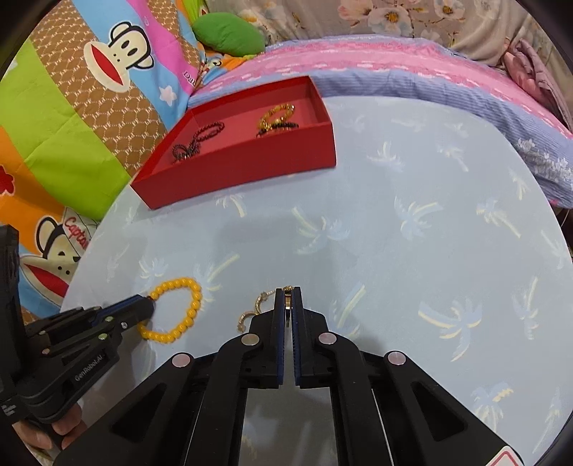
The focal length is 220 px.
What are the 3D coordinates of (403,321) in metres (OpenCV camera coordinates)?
(0.073, 0.050, 0.120)

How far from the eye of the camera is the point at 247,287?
0.161 meters

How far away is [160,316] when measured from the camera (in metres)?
0.162

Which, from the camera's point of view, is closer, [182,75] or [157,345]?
[157,345]

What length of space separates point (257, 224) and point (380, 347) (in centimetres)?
13.8

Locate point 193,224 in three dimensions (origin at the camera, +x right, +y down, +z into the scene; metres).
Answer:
(-0.097, -0.017, 0.215)

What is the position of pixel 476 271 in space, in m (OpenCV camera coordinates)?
(0.141, 0.023, 0.120)

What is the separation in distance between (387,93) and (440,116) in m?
0.132

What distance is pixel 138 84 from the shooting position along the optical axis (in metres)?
0.311

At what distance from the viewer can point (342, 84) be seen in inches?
13.63

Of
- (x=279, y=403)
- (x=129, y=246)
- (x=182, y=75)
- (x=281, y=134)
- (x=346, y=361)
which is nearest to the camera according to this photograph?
(x=346, y=361)

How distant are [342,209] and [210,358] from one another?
0.151 m

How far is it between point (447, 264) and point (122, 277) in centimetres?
31.3

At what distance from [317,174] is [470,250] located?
0.159m

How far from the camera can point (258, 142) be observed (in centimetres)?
18.8

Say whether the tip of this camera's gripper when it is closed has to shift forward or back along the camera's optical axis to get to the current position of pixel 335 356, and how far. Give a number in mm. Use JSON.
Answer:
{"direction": "back", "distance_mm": 61}

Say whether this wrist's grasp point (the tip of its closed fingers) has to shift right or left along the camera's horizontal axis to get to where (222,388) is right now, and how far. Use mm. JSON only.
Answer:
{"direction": "left", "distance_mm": 20}

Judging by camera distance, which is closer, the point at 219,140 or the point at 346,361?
the point at 346,361

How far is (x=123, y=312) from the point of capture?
131mm

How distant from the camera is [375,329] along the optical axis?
0.122 metres

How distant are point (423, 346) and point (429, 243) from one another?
77 millimetres

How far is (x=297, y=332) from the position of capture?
0.274 ft

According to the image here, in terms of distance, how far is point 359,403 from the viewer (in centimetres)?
4.6

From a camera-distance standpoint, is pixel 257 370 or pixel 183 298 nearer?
pixel 257 370

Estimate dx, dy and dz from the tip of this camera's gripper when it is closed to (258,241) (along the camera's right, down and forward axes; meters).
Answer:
(-0.025, -0.036, 0.053)

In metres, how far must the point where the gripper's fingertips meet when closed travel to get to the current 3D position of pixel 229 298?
0.054

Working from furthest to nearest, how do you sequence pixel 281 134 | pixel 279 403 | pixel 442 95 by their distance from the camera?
pixel 442 95, pixel 281 134, pixel 279 403
